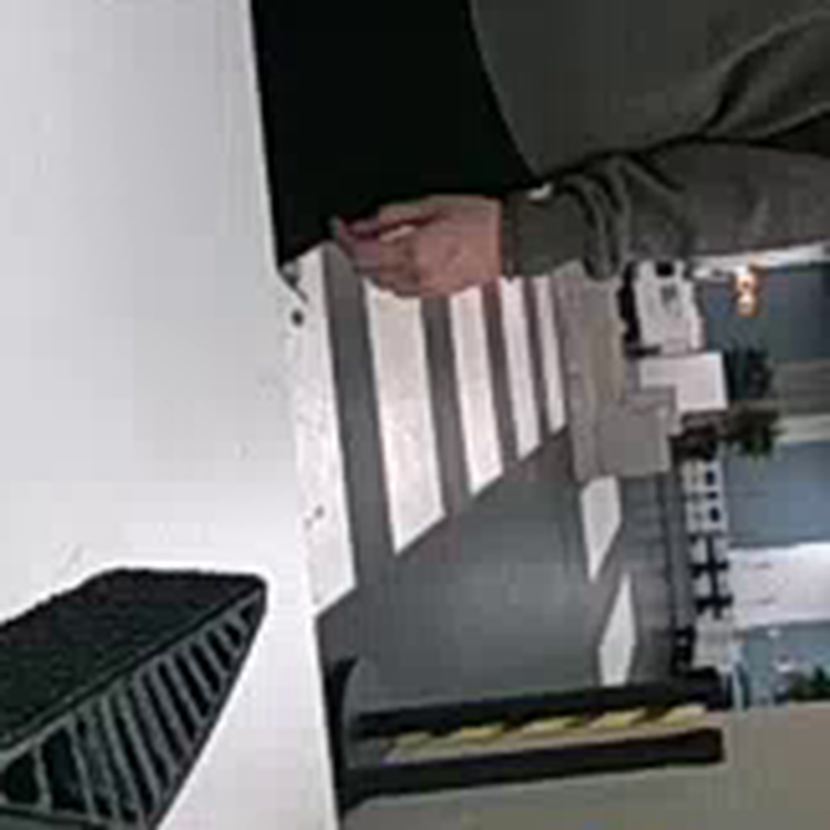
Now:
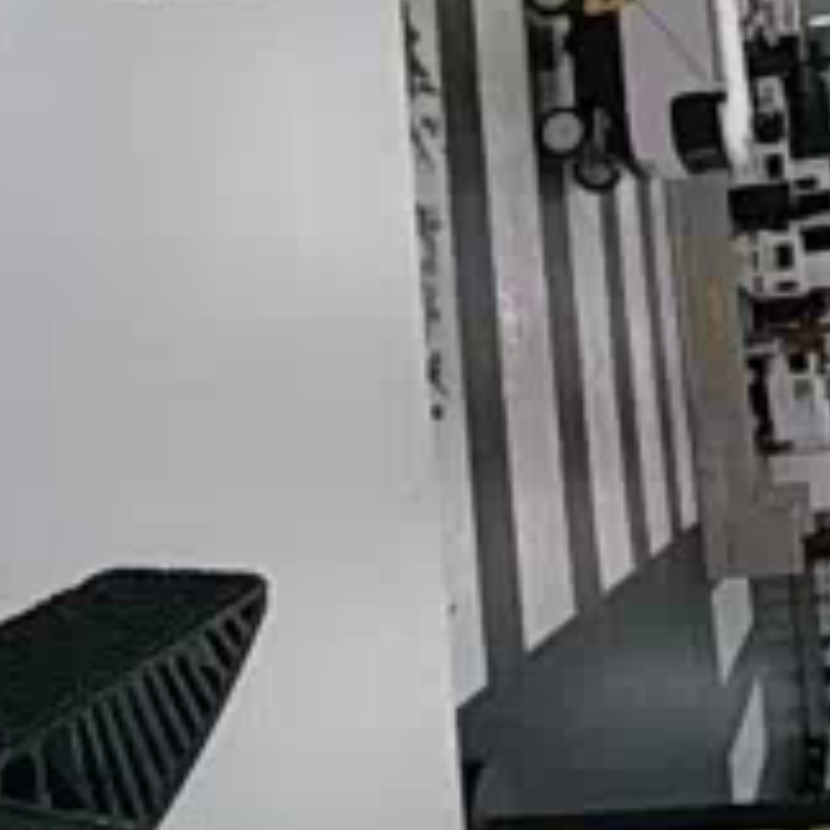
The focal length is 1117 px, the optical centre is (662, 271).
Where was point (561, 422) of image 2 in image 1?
[426, 328]
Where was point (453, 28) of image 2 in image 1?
out of view
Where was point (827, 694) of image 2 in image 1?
[694, 587]
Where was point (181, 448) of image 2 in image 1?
[17, 325]
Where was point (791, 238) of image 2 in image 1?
hidden
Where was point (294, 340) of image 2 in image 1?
[132, 224]
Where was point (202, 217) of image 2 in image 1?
[29, 98]
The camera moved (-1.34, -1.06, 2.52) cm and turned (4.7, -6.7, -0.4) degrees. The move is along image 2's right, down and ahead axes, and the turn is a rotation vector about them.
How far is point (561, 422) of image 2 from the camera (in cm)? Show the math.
In image 1: (426, 328)
Lens distortion: small
Without the rotation = (426, 328) rotated by (-4.7, 6.7, 0.4) degrees = (558, 418)
Parallax in y = 418 - 422 = -4 px, too small to triangulate
Estimated depth: about 372.0 cm
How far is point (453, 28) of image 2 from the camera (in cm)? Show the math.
In image 1: out of view, so can't triangulate
Estimated depth: about 310.9 cm
